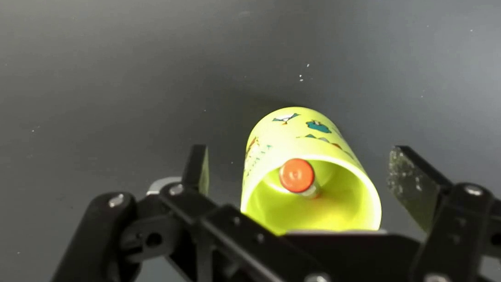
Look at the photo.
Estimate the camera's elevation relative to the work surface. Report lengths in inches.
It's 11.0 in up.
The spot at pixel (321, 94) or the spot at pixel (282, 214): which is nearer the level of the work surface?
The spot at pixel (321, 94) is lower.
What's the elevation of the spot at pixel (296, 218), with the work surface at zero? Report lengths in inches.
It's 1.9 in up.
